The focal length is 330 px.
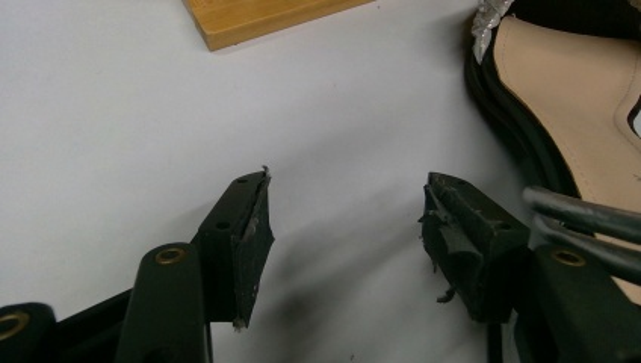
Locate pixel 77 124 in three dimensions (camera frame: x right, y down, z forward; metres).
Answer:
(-0.101, -0.024, 0.136)

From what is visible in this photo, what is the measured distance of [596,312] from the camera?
53 millimetres

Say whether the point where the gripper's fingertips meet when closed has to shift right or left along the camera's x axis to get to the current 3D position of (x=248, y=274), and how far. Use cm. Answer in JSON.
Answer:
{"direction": "left", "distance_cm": 2.7}

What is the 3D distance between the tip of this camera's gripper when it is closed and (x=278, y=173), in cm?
3.7

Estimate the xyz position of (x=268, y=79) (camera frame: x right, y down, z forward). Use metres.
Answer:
(-0.025, -0.049, 0.156)

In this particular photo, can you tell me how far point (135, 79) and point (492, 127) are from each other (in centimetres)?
16.8

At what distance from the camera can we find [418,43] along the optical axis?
0.176m

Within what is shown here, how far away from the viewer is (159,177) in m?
0.130

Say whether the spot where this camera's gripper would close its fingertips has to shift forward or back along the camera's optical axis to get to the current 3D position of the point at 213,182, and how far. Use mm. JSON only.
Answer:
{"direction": "forward", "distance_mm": 18}

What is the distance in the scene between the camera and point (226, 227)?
0.072m

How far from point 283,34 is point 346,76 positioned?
1.61 inches

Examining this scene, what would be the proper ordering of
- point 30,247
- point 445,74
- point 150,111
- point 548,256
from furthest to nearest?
point 445,74
point 150,111
point 30,247
point 548,256

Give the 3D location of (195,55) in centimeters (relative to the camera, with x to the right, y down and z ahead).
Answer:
(-6.0, -6.1, 15.7)

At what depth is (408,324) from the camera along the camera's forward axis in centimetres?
11.7

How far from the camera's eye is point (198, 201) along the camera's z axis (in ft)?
0.418

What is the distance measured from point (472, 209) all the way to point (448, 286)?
0.190 feet

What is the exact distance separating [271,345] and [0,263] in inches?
3.80

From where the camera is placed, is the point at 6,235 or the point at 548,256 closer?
the point at 548,256

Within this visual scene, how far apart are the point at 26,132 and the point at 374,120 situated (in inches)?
5.73

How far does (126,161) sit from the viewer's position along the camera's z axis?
13.1 centimetres

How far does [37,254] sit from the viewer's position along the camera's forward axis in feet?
0.373

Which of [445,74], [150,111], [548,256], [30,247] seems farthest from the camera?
[445,74]

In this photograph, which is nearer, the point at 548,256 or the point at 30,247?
the point at 548,256

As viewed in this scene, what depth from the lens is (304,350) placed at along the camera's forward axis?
0.110 m

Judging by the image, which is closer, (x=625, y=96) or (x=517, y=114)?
(x=517, y=114)

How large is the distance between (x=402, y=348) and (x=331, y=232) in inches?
1.88

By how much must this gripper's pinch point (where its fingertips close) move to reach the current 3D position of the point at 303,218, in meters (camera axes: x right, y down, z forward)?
(-0.016, 0.007, 0.016)
